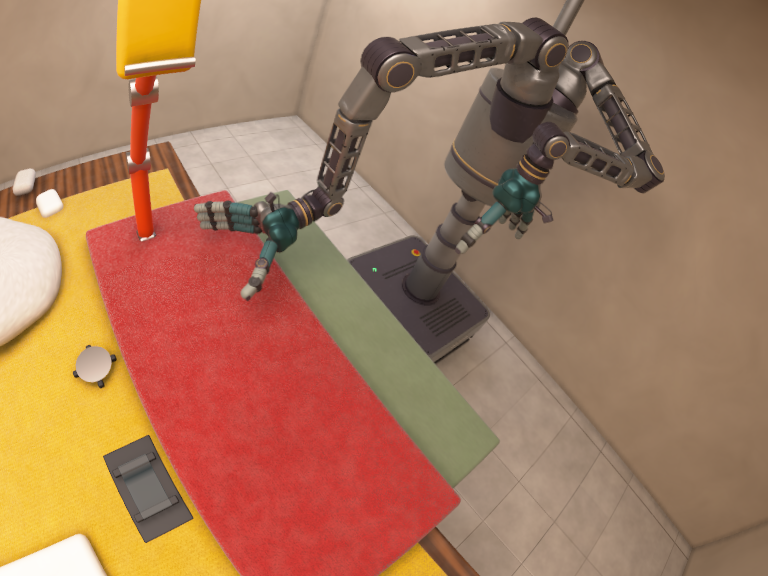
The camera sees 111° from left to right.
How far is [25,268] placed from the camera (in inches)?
30.48

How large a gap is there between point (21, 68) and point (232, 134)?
1.713 meters

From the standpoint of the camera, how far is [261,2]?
220.5cm

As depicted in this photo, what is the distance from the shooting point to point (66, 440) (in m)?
0.656

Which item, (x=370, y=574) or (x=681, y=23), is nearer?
(x=370, y=574)

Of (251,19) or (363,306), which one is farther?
(251,19)

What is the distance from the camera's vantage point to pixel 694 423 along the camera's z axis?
5.168 ft

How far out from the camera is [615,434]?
1985 millimetres

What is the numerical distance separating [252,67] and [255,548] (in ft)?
9.979

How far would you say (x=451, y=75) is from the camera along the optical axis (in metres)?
2.041

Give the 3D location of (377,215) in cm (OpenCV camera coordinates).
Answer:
(-4.4, -49.4, 268.2)

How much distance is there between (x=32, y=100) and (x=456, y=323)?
2.885m

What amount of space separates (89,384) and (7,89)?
2.207m

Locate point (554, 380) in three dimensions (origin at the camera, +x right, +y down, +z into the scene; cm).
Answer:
(103.9, 56.3, 222.9)

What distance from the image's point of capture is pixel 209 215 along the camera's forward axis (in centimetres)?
103.7

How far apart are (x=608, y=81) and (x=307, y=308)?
4.056 feet

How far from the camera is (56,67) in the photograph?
1.572 meters

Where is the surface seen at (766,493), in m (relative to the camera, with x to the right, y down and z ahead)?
(2.107, 1.132, 1.244)

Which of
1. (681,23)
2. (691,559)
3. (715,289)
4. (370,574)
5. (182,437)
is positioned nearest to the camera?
(370,574)

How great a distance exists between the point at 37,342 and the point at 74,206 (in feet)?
1.771

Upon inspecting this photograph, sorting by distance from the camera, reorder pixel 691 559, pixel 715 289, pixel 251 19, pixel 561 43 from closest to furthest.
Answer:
1. pixel 561 43
2. pixel 715 289
3. pixel 691 559
4. pixel 251 19

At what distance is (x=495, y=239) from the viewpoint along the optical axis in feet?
7.349
